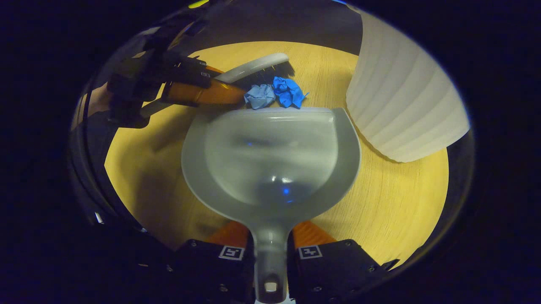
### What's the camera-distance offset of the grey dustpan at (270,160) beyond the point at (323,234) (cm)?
7.6 centimetres

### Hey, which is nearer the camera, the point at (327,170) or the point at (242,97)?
the point at (327,170)

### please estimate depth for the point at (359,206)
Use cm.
13.9 centimetres

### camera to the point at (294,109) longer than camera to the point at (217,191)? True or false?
true

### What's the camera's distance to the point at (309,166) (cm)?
15.7 centimetres

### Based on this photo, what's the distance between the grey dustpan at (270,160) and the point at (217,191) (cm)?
7.7 centimetres

